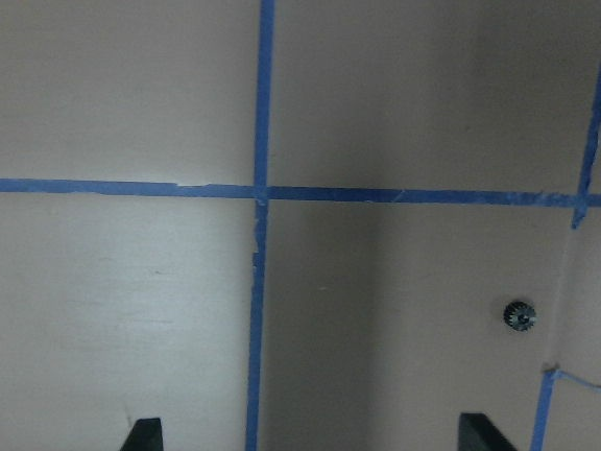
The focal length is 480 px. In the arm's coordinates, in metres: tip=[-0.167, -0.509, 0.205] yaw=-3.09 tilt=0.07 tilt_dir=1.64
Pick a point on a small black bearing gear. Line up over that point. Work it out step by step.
Small black bearing gear: at (519, 313)
Spot straight below the gripper: (287, 275)
Gap right in the picture ≈ 0.180 m
Gap up in the picture ≈ -0.032 m
Picture right, in the arm's axes = (cos(yaw), sin(yaw)) = (cos(-3.09), sin(-3.09)) = (-0.999, -0.052)
Picture up, in the arm's axes = (-sin(yaw), cos(yaw)) = (0.052, -0.999)
Move = gap right × picture right + gap up × picture up = 0.180 × (-0.999, -0.052) + (-0.032) × (0.052, -0.999) = (-0.181, 0.023) m
Target = tip + move = (-0.167, -0.509) + (-0.181, 0.023) = (-0.348, -0.486) m
Length of the move = √((-0.181)² + 0.023²) = 0.182 m
Lined up before moving (within 0.02 m)? 0.182 ≥ 0.02, so no
